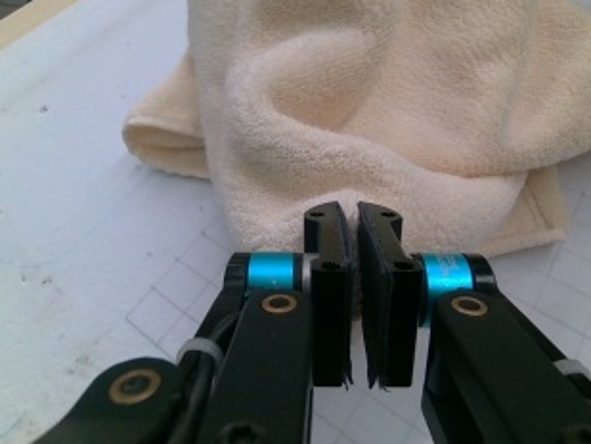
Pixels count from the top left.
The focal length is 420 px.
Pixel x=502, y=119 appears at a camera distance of 6.8 in.
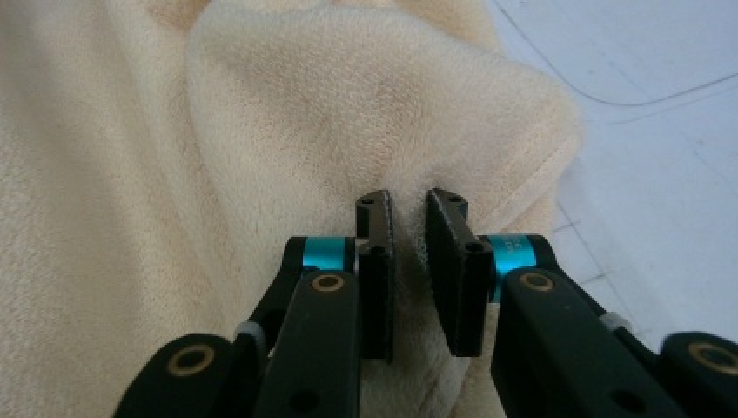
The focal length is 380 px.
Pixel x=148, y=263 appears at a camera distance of 4.8 in.
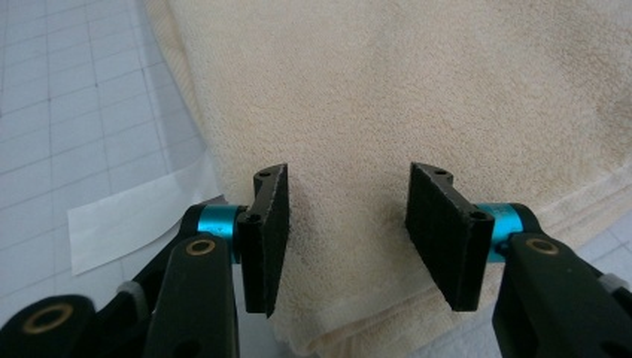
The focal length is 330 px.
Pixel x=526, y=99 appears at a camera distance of 5.5 in.
